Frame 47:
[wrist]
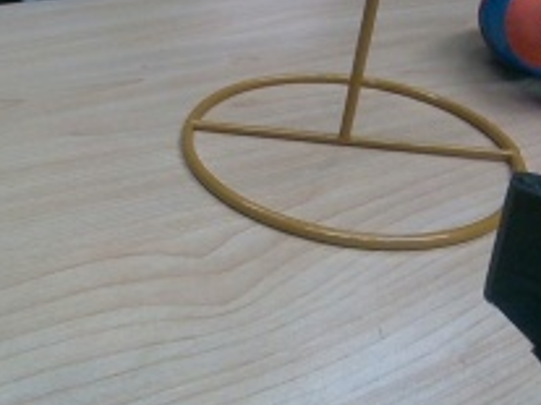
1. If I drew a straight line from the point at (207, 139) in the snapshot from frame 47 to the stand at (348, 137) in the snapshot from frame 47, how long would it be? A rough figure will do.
approx. 3 inches
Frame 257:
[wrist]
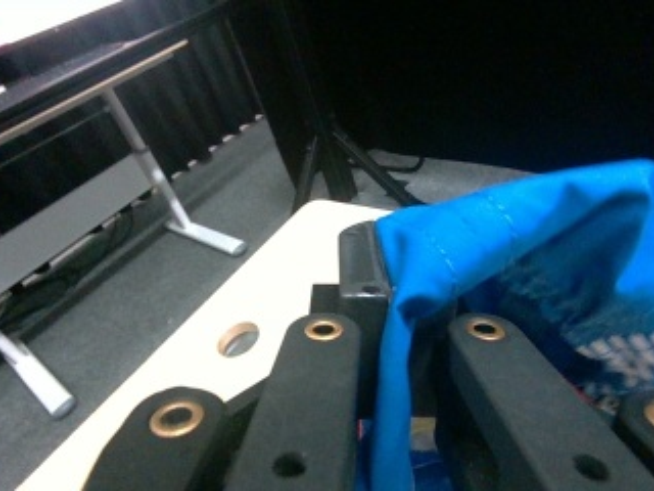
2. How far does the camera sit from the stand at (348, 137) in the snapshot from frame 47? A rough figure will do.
approx. 11 inches
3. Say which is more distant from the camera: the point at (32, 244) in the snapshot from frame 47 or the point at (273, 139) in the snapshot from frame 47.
the point at (273, 139) in the snapshot from frame 47
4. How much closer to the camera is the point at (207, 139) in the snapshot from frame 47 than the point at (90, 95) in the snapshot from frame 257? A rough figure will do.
30 inches
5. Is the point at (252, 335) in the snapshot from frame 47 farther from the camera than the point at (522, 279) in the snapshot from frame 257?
yes
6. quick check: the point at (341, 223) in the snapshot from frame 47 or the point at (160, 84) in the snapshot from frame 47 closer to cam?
the point at (341, 223) in the snapshot from frame 47
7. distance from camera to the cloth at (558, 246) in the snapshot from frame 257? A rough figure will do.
approx. 4 inches
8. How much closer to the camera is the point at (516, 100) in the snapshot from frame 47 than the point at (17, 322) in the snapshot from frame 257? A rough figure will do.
54 inches
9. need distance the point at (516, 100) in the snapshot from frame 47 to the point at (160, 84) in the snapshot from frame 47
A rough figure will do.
approx. 8 inches
